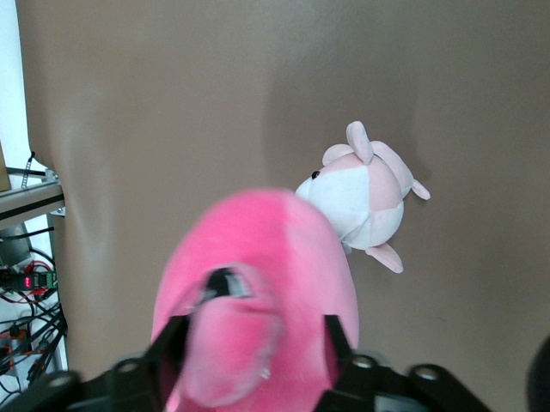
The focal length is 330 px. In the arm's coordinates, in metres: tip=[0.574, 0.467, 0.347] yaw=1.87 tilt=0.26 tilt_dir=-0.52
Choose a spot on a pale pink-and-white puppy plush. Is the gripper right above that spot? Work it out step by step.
Pale pink-and-white puppy plush: at (361, 193)
Where the gripper would land: (255, 328)
Gap right in the picture: about 0.061 m
Gap up in the picture: about 0.023 m
Picture right, in the arm's axes = (cos(yaw), sin(yaw)) = (cos(1.87), sin(1.87)) = (-0.295, 0.956)
Picture up, in the arm's axes = (-sin(yaw), cos(yaw)) = (-0.956, -0.295)
Move = gap right * picture right + gap up * picture up = 0.061 * (-0.295, 0.956) + 0.023 * (-0.956, -0.295) = (-0.040, 0.052) m
Target = tip + move = (0.574, 0.467) + (-0.040, 0.052) = (0.534, 0.519) m
Length of the move = sqrt((-0.040)^2 + 0.052^2) = 0.066 m
Lined up (within 0.02 m)? 0.066 >= 0.02, so no
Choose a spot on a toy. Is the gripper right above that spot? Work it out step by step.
Toy: at (292, 249)
Where the gripper would land: (255, 328)
Gap right in the picture: about 0.012 m
Gap up in the picture: about 0.027 m
Picture right, in the arm's axes = (cos(yaw), sin(yaw)) = (cos(1.87), sin(1.87)) = (-0.295, 0.956)
Picture up, in the arm's axes = (-sin(yaw), cos(yaw)) = (-0.956, -0.295)
Move = gap right * picture right + gap up * picture up = 0.012 * (-0.295, 0.956) + 0.027 * (-0.956, -0.295) = (-0.029, 0.004) m
Target = tip + move = (0.574, 0.467) + (-0.029, 0.004) = (0.545, 0.471) m
Length of the move = sqrt((-0.029)^2 + 0.004^2) = 0.029 m
Lined up (within 0.02 m)? 0.029 >= 0.02, so no
